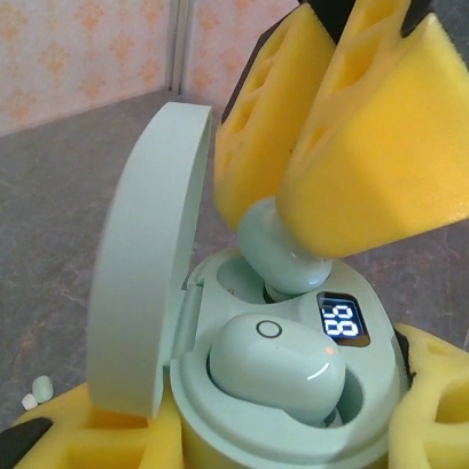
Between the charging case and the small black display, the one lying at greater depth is the small black display.
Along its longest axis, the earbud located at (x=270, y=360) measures 0.020 m.
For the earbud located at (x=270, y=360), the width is 0.013 m.
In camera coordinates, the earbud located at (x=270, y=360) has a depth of 0.064 m.
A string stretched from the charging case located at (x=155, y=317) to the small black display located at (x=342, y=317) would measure 0.039 m.
